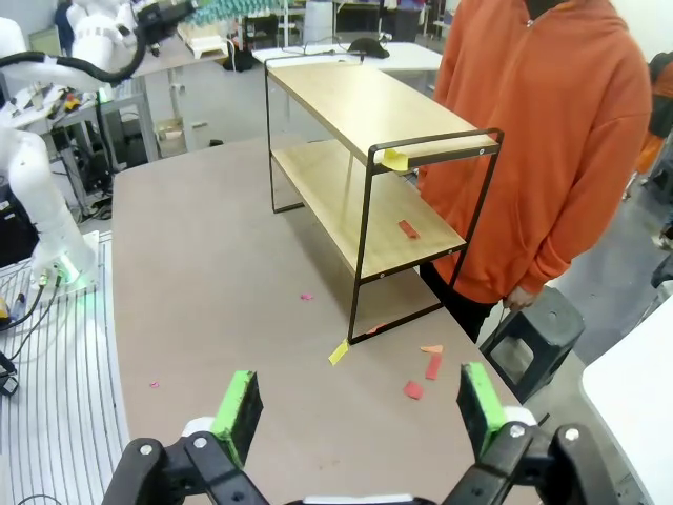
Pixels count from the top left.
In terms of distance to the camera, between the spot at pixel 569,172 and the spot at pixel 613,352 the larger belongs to the spot at pixel 613,352.
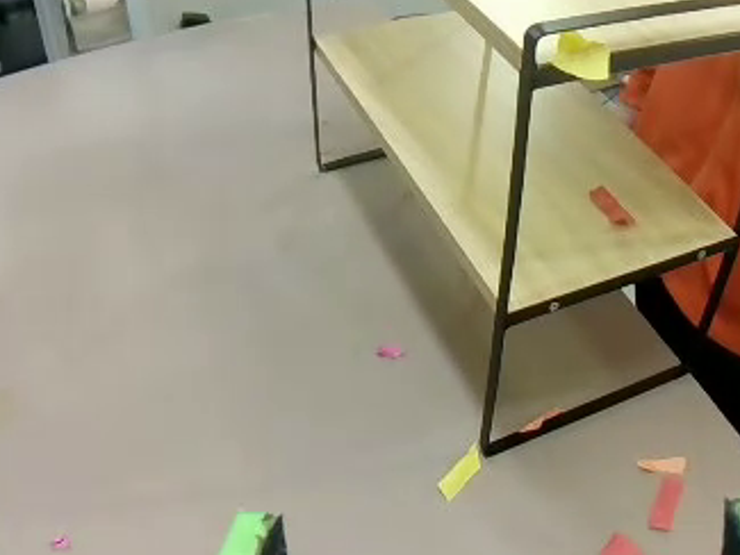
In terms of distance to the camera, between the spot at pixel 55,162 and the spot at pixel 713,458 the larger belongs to the spot at pixel 55,162.
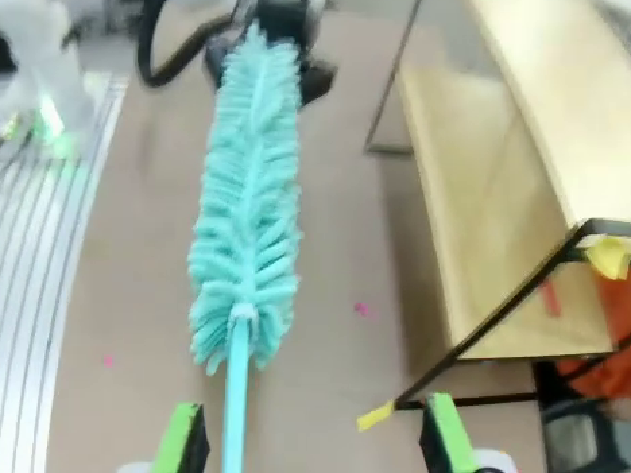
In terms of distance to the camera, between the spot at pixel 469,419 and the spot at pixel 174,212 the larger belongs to the spot at pixel 174,212.
